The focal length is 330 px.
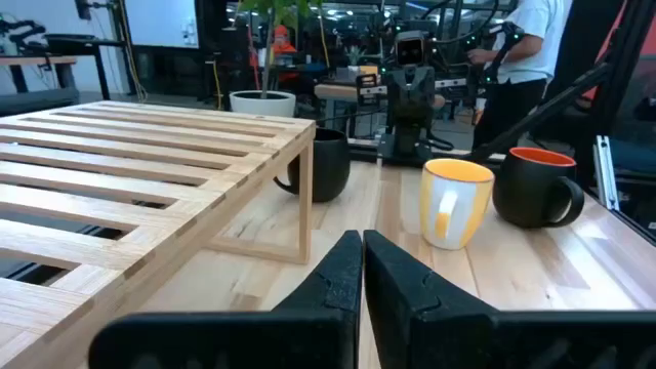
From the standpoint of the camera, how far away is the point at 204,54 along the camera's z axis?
4.844 m

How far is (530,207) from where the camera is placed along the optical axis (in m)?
0.491

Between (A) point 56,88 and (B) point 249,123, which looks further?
(A) point 56,88

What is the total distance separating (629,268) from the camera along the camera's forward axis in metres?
0.418

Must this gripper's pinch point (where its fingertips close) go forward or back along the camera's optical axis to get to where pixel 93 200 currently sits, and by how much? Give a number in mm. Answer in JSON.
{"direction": "forward", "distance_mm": 43}

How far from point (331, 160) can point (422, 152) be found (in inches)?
12.33

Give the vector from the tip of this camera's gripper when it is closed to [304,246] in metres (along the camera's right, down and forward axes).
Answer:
(-0.041, 0.049, 0.277)

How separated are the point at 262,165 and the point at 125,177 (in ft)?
0.249

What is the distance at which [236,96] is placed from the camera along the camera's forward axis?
2.274ft

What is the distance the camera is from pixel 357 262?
0.080m

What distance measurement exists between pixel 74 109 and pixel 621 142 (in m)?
0.965

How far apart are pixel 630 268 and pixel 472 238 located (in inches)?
7.51

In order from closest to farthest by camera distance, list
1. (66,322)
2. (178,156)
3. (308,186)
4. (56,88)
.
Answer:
(66,322)
(178,156)
(308,186)
(56,88)

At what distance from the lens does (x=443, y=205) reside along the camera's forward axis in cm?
41.1

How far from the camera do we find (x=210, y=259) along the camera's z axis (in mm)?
399

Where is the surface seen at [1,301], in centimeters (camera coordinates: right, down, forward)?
(-9.3, 3.2, 9.3)

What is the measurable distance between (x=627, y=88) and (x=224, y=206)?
2.824 feet

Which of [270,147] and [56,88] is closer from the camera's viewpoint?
[270,147]

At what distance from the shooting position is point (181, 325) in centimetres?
3.5

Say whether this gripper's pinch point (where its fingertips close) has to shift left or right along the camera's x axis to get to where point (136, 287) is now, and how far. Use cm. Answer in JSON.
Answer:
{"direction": "left", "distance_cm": 7.9}

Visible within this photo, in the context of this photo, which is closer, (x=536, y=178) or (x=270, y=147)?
(x=270, y=147)

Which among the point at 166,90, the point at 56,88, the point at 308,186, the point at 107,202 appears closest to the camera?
the point at 107,202

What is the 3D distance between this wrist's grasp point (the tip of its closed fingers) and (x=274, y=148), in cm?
15.1

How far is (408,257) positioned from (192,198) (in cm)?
11.8

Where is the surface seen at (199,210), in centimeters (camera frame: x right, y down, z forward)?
(-6.0, 1.0, 15.0)

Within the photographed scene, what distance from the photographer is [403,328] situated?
6.5cm

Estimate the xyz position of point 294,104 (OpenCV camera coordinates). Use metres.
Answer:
(-0.078, -0.179, 0.708)
